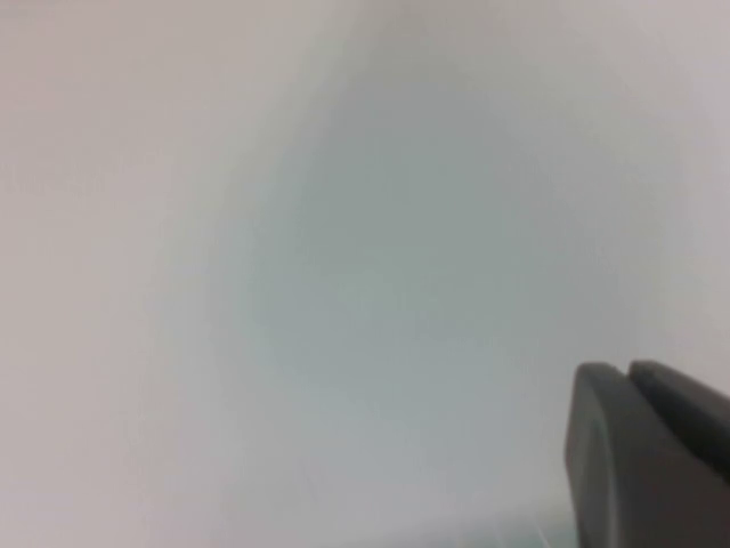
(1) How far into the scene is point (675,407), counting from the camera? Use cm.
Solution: Approx. 9.7 centimetres
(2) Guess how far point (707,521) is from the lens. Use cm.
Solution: Approx. 6.9 centimetres
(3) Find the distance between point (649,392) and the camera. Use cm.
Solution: Approx. 10.2 centimetres
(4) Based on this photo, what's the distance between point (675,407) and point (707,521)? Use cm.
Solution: Approx. 3.0 centimetres
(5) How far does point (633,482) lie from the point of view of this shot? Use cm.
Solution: Approx. 7.8 centimetres
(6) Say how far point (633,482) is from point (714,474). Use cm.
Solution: Approx. 1.0 centimetres
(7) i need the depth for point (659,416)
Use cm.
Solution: Approx. 9.4 centimetres
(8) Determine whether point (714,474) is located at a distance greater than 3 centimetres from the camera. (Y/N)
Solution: Y
